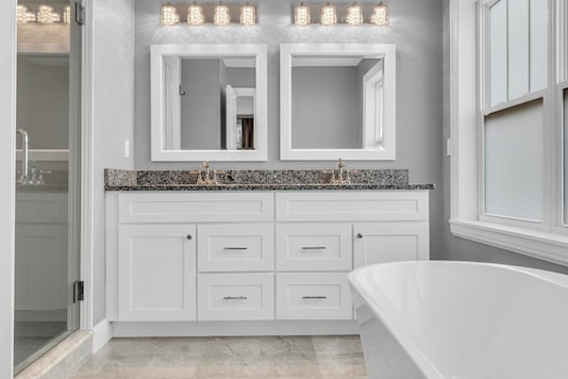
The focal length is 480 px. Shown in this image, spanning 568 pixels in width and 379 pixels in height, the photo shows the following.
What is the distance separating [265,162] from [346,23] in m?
1.10

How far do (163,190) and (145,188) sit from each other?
100mm

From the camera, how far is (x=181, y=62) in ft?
10.7

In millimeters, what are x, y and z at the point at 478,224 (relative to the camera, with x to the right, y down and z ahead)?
(1095, 195, 2713)

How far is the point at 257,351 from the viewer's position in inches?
99.1

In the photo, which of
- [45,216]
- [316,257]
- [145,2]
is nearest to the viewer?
[45,216]

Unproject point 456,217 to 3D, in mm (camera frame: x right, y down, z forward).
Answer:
(1084, 176, 3015)

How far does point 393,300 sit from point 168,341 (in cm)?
146

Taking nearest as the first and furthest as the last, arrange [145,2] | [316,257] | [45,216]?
[45,216] < [316,257] < [145,2]

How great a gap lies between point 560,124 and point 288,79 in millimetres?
1701

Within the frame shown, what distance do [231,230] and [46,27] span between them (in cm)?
136

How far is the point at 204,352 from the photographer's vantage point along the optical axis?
2509mm

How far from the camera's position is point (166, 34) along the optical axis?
128 inches

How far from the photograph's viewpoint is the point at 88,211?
247 centimetres

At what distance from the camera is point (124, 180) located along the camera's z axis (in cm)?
298

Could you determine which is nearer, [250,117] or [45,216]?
[45,216]

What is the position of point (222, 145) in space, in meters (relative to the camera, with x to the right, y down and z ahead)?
(-0.42, -0.30, 3.27)

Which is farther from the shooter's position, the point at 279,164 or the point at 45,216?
the point at 279,164

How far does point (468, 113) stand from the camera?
9.82ft

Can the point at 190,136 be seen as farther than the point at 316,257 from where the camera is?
Yes

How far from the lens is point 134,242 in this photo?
269 cm

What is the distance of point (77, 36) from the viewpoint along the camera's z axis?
2386mm

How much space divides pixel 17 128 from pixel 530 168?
2.33m
